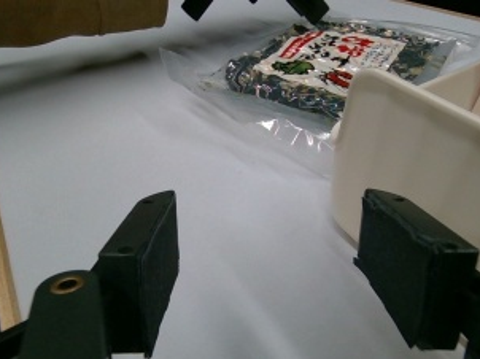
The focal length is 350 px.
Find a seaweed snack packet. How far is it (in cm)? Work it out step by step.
Position in the image: (298, 73)
Opposite edges: (226, 69), (439, 69)
Size in pixels = 439 − 226 = 213 px
Actual size ≈ 18.1 cm
Depth = focal length × actual size / size in pixels = 350 × 18.1 / 213 = 29.7 cm
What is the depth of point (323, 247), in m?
0.177
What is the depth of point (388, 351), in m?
0.136
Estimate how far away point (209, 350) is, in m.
0.143
